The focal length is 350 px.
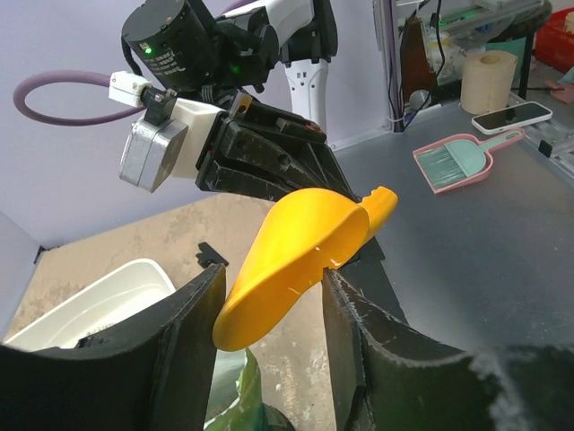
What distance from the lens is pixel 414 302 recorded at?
0.560 meters

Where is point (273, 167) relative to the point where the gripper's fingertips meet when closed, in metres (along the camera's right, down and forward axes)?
(-0.006, -0.062, 0.108)

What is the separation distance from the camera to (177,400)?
87 millimetres

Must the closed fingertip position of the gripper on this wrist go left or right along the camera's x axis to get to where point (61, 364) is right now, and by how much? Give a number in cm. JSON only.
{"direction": "left", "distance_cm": 2.0}

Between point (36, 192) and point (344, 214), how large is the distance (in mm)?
964

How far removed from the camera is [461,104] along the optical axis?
0.884 metres

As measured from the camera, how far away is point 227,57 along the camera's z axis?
313 millimetres

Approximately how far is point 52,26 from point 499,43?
1399mm

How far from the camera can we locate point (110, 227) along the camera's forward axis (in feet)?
3.181

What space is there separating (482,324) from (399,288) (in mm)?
130

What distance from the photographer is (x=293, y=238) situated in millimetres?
168

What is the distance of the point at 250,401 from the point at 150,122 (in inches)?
10.87

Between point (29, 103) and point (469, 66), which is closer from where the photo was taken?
point (29, 103)

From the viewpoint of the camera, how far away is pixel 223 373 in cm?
36.0

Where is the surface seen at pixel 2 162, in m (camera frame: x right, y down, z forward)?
(-0.678, -0.131, 0.806)

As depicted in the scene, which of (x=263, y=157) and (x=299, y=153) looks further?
(x=299, y=153)

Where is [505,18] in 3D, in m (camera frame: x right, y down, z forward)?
(0.739, -0.694, 1.201)

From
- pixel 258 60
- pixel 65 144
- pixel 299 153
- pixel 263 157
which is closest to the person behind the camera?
pixel 263 157

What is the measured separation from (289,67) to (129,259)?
573 millimetres

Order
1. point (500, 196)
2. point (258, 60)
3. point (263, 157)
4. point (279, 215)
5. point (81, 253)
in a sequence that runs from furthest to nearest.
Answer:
point (81, 253) > point (500, 196) > point (258, 60) > point (263, 157) > point (279, 215)

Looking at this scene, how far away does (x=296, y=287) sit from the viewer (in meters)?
0.174

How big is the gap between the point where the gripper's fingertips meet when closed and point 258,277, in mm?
9

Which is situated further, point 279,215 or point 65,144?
point 65,144

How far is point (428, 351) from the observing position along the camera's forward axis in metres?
0.068

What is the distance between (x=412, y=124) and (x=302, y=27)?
46.7cm

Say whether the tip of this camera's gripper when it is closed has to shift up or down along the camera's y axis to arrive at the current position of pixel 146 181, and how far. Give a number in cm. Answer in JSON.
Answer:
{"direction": "up", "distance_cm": 4.8}

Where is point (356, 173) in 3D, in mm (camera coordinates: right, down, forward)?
(148, -104, 815)
